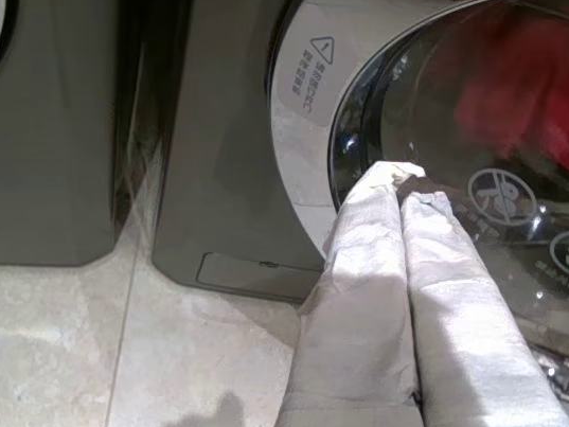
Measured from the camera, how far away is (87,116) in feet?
2.205

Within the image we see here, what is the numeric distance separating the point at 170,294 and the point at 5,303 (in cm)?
21.8

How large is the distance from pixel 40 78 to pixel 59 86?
0.057 feet

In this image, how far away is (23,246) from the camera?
3.021 feet

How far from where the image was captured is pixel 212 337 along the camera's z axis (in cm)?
100.7

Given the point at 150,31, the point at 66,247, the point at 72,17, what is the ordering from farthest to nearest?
the point at 66,247, the point at 150,31, the point at 72,17

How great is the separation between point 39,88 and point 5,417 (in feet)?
1.591

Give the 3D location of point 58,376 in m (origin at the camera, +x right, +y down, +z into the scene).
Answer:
(-0.298, 0.216, 0.937)

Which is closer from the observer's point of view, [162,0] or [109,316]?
[162,0]

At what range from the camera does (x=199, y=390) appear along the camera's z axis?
0.969 metres

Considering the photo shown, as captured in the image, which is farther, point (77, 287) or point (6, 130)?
point (77, 287)

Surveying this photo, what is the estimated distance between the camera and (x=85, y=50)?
1.931ft

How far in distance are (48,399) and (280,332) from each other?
327mm

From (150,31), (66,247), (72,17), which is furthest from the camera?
(66,247)

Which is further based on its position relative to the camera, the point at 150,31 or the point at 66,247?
the point at 66,247

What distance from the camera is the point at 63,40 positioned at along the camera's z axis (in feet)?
1.868

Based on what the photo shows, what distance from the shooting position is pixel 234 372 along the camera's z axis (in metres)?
0.991

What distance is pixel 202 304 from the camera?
3.369ft

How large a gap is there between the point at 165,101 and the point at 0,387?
474 mm

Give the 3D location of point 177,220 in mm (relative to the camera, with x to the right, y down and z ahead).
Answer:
(-127, 9, 844)

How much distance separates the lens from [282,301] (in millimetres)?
1035

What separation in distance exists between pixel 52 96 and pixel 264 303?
50.7cm

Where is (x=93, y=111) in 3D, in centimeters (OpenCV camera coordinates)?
(-17.8, -9.6, 67.4)
